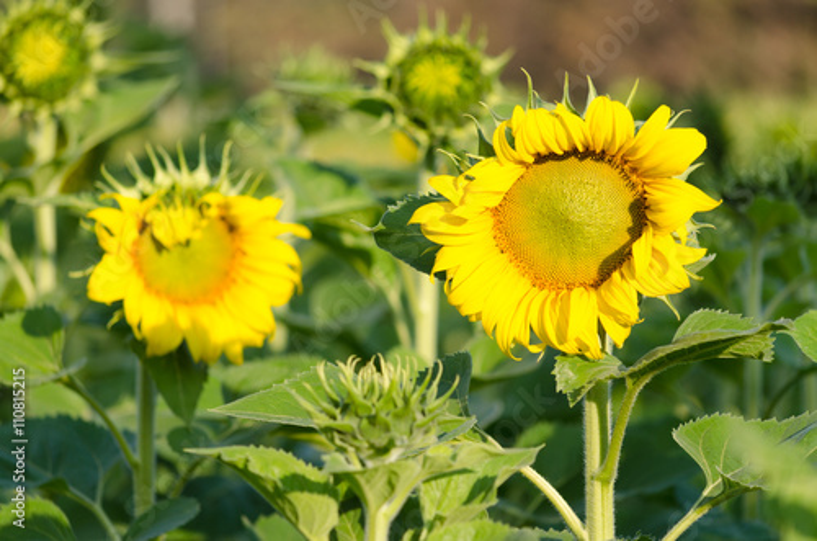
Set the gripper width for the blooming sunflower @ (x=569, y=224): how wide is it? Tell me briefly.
About 7.1 inches across.
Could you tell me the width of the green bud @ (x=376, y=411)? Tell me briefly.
Roughly 3.0 inches.
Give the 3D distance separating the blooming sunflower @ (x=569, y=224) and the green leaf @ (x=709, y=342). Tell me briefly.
Best guess: 4.4 inches.
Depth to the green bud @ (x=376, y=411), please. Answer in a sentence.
It's 32.1 inches away.
